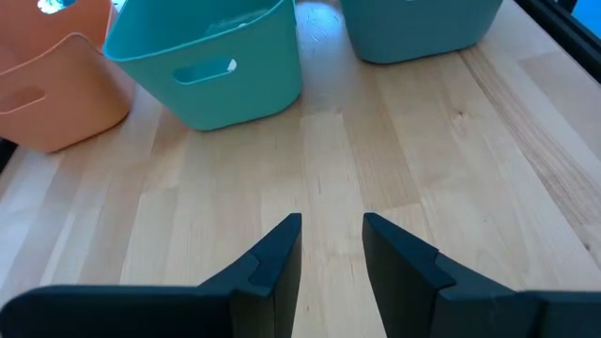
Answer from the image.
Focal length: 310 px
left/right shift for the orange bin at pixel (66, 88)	11.3 inches to the left.
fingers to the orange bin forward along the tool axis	10.4 inches.
